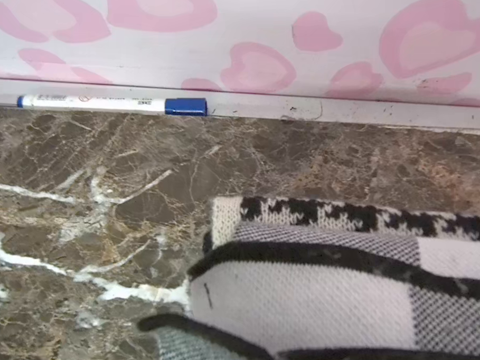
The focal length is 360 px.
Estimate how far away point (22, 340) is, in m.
0.225
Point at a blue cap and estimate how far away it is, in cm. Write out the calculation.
Location: (176, 105)
Edge pixels: (165, 107), (206, 107)
Span in the image = 206 - 165 = 41 px
Actual span ≈ 3.2 cm
Distance = focal length · actual span / span in the image = 360 · 3.2 / 41 = 28.1 cm
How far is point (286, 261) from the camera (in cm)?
12.7
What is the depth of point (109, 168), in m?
0.257
